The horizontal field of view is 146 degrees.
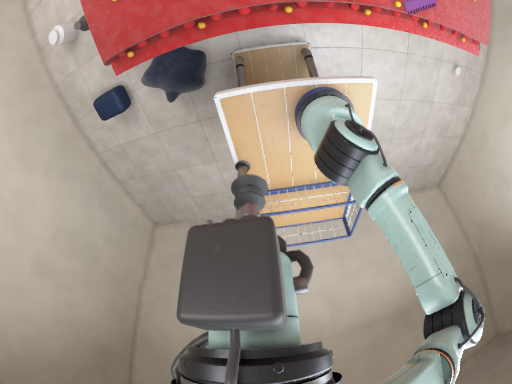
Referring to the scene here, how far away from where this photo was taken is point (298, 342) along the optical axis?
0.205 feet

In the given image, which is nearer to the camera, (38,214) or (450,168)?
(38,214)

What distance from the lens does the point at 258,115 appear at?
0.538 metres

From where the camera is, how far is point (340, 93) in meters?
0.444

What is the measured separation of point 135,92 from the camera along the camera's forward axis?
1291 millimetres

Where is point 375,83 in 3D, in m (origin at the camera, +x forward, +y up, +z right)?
(0.447, 0.311, 0.342)

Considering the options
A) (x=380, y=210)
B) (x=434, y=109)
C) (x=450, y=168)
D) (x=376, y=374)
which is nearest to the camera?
(x=380, y=210)

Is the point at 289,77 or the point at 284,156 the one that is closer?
the point at 284,156

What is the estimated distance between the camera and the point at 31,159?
0.872 m

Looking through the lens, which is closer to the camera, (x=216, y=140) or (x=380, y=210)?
(x=380, y=210)

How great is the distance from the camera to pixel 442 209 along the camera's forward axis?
198.4 cm

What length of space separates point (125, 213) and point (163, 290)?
41.13 inches

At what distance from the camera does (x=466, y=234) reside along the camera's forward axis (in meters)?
1.604

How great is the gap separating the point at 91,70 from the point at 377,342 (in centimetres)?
352.0

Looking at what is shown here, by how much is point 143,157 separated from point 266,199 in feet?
5.233

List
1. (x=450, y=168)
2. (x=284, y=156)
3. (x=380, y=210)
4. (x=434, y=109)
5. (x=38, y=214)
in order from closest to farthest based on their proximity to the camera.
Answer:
1. (x=380, y=210)
2. (x=284, y=156)
3. (x=38, y=214)
4. (x=434, y=109)
5. (x=450, y=168)

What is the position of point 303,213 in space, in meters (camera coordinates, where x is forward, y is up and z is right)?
(0.878, -0.096, 0.212)

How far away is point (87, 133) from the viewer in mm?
1493

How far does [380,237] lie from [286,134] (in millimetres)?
2099

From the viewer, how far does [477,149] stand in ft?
4.310

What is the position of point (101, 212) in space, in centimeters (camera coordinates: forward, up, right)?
(170.7, -22.0, -165.5)

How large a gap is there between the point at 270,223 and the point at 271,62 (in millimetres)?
1337

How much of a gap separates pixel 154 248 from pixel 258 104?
2.617m
